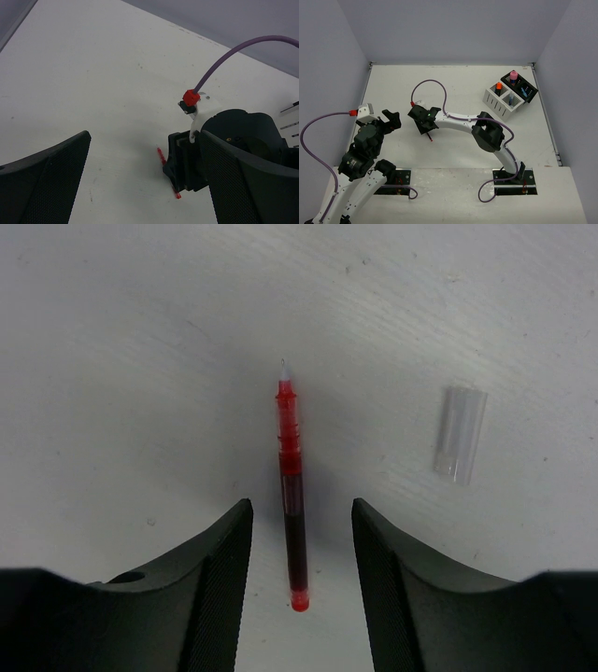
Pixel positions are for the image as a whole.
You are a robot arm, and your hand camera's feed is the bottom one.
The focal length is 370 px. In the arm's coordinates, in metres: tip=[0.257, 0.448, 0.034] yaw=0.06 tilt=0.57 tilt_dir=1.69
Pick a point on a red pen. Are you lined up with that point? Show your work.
Red pen: pixel (289, 494)
Where the gripper would land: (304, 482)
Error right in the picture ≈ -0.006 m
Error up in the picture ≈ -0.005 m
Picture right, in the arm's axes = (cos(yaw), sin(yaw)) = (cos(0.06), sin(0.06)) = (0.998, 0.060)
Picture up, in the arm's axes = (-sin(yaw), cos(yaw)) = (-0.060, 0.998)
Move = error right × picture right + error up × picture up = -0.006 × (0.998, 0.060) + (-0.005) × (-0.060, 0.998) = (-0.006, -0.005) m
New position = tip + move = (0.257, 0.448) + (-0.006, -0.005) = (0.251, 0.443) m
Length of the move = √((-0.006)² + (-0.005)²) = 0.008 m
Lined up (within 0.02 m)? 0.008 < 0.02, so yes
